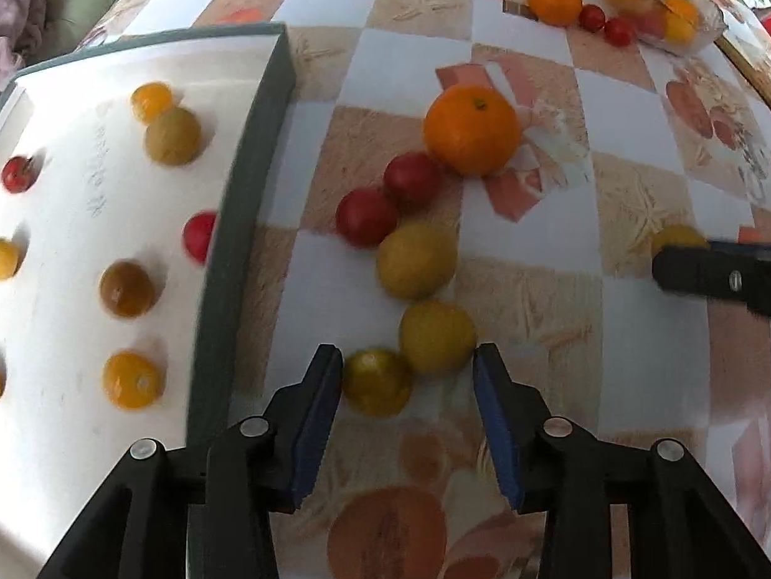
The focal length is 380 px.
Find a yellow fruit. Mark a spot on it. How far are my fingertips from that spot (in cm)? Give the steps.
Where the fingertips would meet: at (408, 355), depth ≈ 13.1 cm
Yellow fruit: at (437, 334), depth ≈ 11.6 cm
Ahead = object depth − fingertip depth = 11.6 − 13.1 = -1.5 cm
Right of the fingertips ≈ 0.9 cm
Down from the fingertips ≈ -1.0 cm
Total distance = √(ahead² + right² + down²) = √((-1.5)² + 0.9² + (-1.0)²) = 2.0 cm
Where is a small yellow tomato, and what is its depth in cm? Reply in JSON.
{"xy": [376, 381], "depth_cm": 11.4}
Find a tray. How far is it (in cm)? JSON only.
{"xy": [244, 177], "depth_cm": 12.5}
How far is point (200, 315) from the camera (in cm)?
9.7
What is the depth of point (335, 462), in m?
0.12
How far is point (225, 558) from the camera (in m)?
0.04
